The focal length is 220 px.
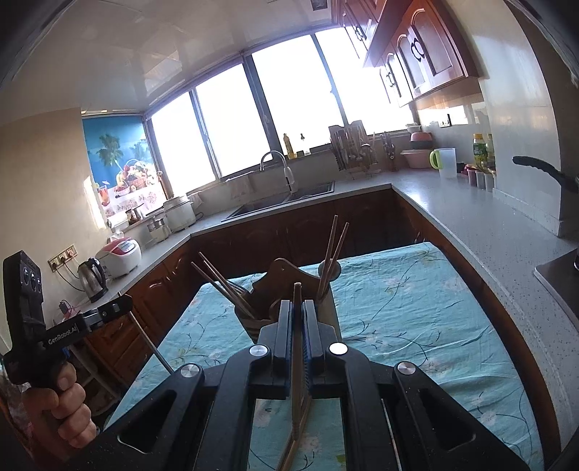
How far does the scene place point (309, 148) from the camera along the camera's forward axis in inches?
69.71

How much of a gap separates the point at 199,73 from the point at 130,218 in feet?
5.209

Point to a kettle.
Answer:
(92, 279)

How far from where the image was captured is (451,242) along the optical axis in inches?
19.46

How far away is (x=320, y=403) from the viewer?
28.0cm

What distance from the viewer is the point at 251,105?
174.7cm

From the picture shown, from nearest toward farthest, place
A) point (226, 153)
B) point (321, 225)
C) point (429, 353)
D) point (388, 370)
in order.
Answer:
point (388, 370)
point (429, 353)
point (321, 225)
point (226, 153)

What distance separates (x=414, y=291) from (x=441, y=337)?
14.4 cm

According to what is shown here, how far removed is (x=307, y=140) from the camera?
1.747 meters

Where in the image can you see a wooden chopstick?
[297, 362]

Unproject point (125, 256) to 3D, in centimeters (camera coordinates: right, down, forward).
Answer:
(-101.8, 4.5, 106.2)

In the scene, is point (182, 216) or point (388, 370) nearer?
point (388, 370)

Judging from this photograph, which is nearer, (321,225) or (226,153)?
(321,225)

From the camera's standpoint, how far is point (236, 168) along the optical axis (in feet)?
6.703

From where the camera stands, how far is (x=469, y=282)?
1.360 feet

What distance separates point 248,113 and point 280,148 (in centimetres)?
48.4

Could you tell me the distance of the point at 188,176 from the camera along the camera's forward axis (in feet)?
7.028

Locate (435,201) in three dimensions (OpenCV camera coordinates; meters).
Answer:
(0.534, -0.178, 0.710)

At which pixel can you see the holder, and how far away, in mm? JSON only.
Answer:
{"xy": [286, 286], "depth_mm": 357}

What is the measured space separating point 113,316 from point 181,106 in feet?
8.188
